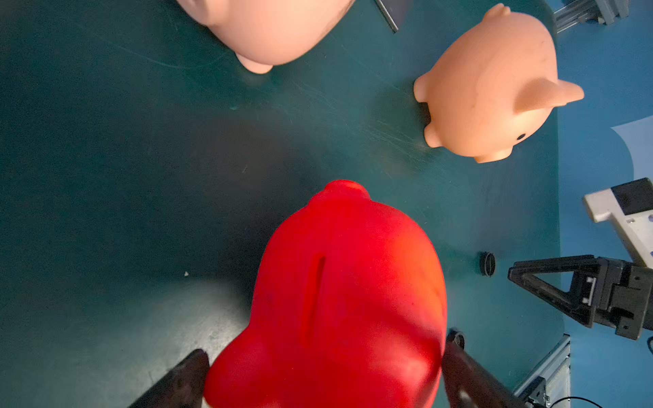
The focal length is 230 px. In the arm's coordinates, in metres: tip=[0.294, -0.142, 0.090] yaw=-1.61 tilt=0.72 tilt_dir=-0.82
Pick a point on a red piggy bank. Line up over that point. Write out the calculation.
Red piggy bank: pixel (341, 342)
Where the gripper would land: (323, 339)
Error right in the picture ≈ -0.004 m
Error up in the picture ≈ 0.008 m
Picture right, in the arm's axes = (cos(yaw), sin(yaw)) = (cos(-1.61), sin(-1.61)) = (-0.039, -0.999)
Picture up, in the arm's axes = (-sin(yaw), cos(yaw)) = (0.999, -0.039)
Move = error right × picture right + error up × picture up = -0.004 × (-0.039, -0.999) + 0.008 × (0.999, -0.039) = (0.008, 0.004) m
Goal = tip + move = (0.294, -0.142) + (0.008, 0.004) = (0.302, -0.138) m
Distance to move = √(0.008² + 0.004²) = 0.009 m
Lined up already (within 0.02 m)? 0.009 < 0.02, so yes
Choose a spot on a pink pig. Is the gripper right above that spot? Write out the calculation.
Pink pig: pixel (493, 89)
Where the gripper would land: (323, 339)
Error right in the picture ≈ 0.165 m
Error up in the picture ≈ 0.144 m
Picture right, in the arm's axes = (cos(yaw), sin(yaw)) = (cos(-1.61), sin(-1.61)) = (-0.039, -0.999)
Picture up, in the arm's axes = (-sin(yaw), cos(yaw)) = (0.999, -0.039)
Move = error right × picture right + error up × picture up = 0.165 × (-0.039, -0.999) + 0.144 × (0.999, -0.039) = (0.137, -0.170) m
Goal = tip + move = (0.294, -0.142) + (0.137, -0.170) = (0.431, -0.312) m
Distance to move = √(0.137² + (-0.170)²) = 0.218 m
Lined up (within 0.02 m)? 0.218 ≥ 0.02, so no
